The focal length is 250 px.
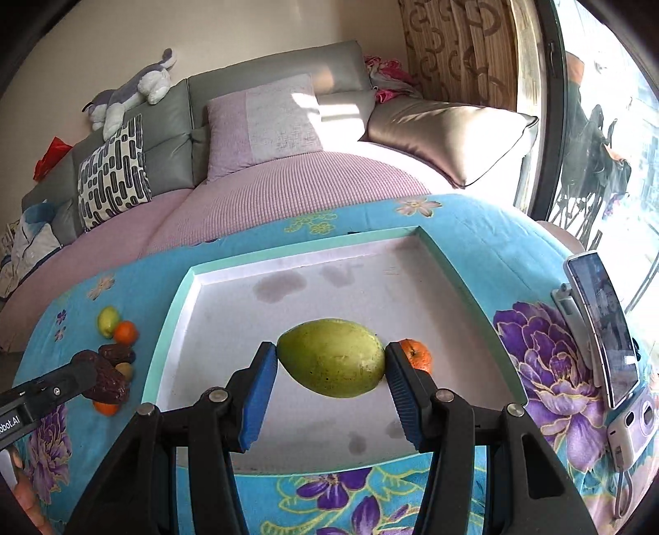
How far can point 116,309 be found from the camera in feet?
0.974

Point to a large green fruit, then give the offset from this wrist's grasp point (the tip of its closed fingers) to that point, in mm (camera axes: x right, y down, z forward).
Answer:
(331,358), offset (0, -5, -25)

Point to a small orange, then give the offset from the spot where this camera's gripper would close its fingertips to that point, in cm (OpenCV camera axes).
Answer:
(417, 354), offset (6.2, 1.4, 3.7)

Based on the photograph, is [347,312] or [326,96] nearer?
[347,312]

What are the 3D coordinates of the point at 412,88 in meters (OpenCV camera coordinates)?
(0.391, -0.910, 0.874)

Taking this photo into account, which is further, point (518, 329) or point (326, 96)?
point (326, 96)

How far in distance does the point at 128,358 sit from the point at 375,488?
0.940ft

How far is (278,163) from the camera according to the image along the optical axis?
2.112 ft

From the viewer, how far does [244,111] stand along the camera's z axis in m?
0.652

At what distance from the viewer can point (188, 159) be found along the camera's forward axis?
0.824 meters

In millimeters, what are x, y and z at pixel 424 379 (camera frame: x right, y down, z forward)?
(36, 36, 85)

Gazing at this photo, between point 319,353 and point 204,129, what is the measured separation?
1061mm

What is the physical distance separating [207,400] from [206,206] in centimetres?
54.8

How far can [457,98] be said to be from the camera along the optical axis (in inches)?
28.73

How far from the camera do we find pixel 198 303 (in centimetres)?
28.0

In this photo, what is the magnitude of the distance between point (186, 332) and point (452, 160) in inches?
22.95

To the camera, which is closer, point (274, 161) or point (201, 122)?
point (274, 161)

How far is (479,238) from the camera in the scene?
0.980 ft

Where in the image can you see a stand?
(578,327)

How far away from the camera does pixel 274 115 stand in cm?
65.0

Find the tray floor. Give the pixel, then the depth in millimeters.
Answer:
(288, 411), 176 millimeters
